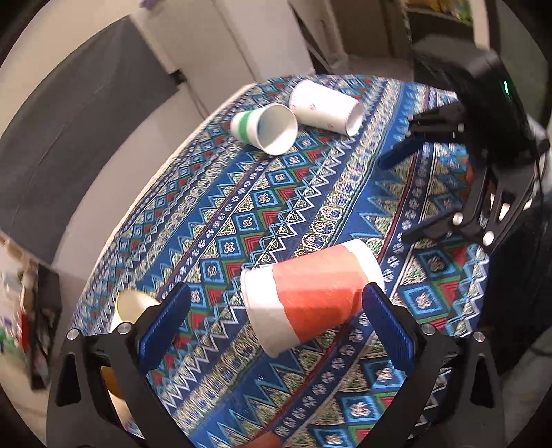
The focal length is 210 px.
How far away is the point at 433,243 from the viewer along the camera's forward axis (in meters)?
0.17

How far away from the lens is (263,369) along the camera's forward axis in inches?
6.37

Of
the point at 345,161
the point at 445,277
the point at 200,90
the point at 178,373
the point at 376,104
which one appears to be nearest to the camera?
the point at 445,277

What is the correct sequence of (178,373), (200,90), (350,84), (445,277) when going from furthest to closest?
(200,90) → (350,84) → (178,373) → (445,277)

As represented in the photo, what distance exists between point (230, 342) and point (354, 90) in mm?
463

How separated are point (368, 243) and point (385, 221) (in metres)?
0.03

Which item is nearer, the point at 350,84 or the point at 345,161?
the point at 345,161

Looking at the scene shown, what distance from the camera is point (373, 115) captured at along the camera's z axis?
283mm

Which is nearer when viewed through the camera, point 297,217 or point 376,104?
point 297,217

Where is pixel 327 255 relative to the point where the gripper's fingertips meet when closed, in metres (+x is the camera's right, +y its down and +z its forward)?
(0.035, -0.015, 0.013)

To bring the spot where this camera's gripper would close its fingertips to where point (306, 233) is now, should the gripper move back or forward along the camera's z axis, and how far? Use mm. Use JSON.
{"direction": "forward", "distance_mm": 89}

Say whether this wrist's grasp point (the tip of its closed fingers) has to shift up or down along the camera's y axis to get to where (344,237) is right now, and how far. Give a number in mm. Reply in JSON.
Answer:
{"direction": "up", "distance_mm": 24}

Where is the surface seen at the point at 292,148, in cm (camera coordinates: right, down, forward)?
(2.3, -11.5, 30.0)

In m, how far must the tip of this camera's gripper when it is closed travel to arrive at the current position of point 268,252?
0.09

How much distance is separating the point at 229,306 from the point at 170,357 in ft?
0.34

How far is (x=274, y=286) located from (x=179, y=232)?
0.22 meters

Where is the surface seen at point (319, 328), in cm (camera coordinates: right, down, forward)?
(2.9, 6.8, 12.8)

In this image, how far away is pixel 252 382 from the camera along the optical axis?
156mm

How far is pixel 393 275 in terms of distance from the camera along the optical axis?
167mm

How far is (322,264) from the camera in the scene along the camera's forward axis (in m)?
0.14

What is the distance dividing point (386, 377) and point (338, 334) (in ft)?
0.20

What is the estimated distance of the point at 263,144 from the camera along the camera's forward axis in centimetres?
32.4

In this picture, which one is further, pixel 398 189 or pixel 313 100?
pixel 313 100

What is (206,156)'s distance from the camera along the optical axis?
0.38 meters

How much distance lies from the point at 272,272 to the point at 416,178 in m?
0.20

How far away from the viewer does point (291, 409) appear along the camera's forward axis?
0.13 m

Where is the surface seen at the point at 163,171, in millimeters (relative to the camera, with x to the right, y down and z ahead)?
(-251, -121, 415)
